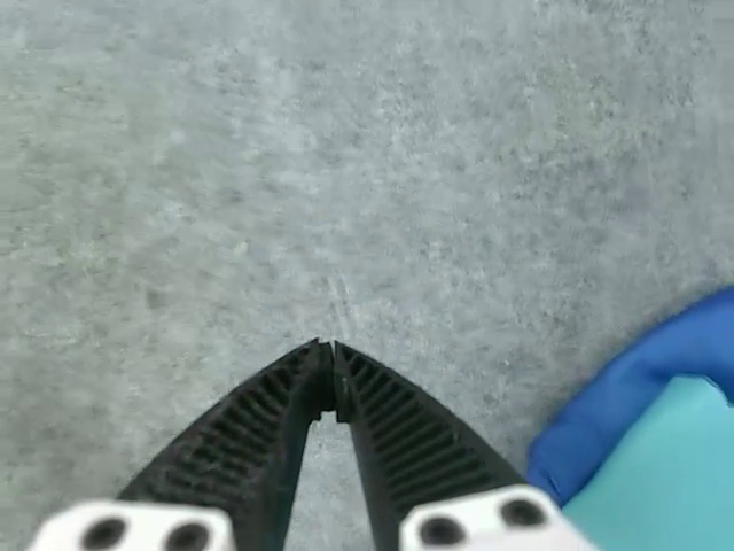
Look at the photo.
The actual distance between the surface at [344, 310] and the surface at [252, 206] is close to 7.6 cm.
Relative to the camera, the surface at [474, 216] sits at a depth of 28.1 cm.
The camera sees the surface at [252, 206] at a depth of 28.4 cm.
